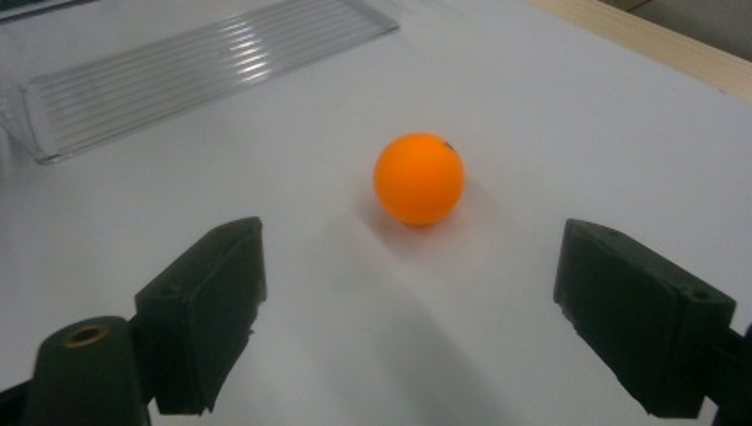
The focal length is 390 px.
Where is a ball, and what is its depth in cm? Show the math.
Position in the image: (419, 178)
Opposite edges: (386, 147), (451, 212)
Size in the image = sqrt((451 - 386)^2 + (212 - 147)^2) = 92 px
Real size: about 4.0 cm
Distance from the camera = focal length * real size / size in the image = 390 * 4.0 / 92 = 17.0 cm
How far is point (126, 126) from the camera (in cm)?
22.8
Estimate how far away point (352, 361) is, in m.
0.146
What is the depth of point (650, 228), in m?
0.183
